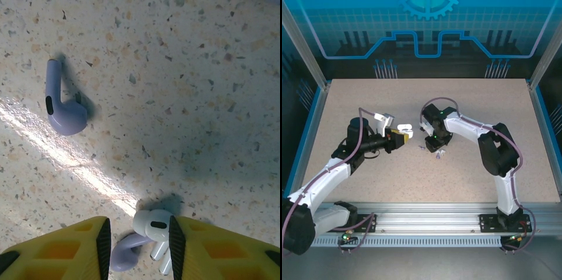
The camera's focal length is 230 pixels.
1. What's the camera depth reading for the white earbud @ (152, 224)?
4.4in
2. Would the tool's pointing direction hit within 1in of the white earbud @ (152, 224)? Answer yes or no.
Yes
